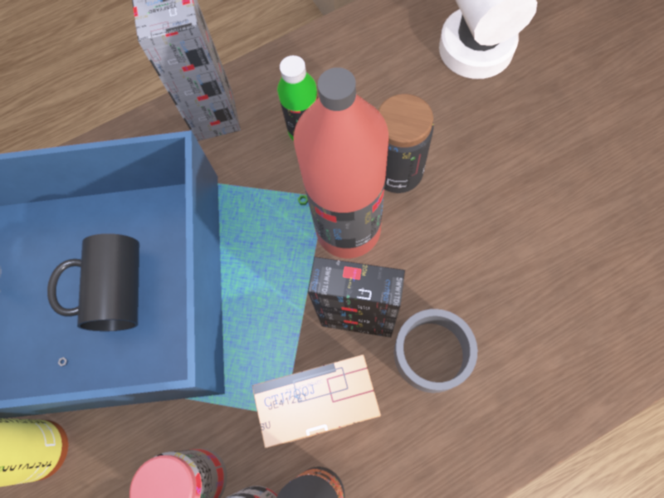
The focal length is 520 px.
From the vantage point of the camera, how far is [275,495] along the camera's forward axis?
0.590 metres

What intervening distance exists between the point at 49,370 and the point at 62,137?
1197 mm

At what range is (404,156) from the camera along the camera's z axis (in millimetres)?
615

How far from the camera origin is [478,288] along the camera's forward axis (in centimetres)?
66.8

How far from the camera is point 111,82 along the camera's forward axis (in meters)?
1.692

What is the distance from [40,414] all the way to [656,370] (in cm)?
75.1

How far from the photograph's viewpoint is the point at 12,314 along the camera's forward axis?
27.12 inches

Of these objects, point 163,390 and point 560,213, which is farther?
point 560,213

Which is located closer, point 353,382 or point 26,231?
point 353,382

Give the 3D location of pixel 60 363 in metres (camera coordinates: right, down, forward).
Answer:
(-0.342, 0.145, 0.659)

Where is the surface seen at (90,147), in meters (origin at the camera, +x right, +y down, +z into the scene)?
(-0.290, -0.122, 0.629)

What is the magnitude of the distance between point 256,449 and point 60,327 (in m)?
0.303

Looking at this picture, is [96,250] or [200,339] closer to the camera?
[200,339]

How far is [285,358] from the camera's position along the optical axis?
65.2 centimetres

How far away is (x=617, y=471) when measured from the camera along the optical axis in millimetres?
1239

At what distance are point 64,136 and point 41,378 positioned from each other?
1.200 metres

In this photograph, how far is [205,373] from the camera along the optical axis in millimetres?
570
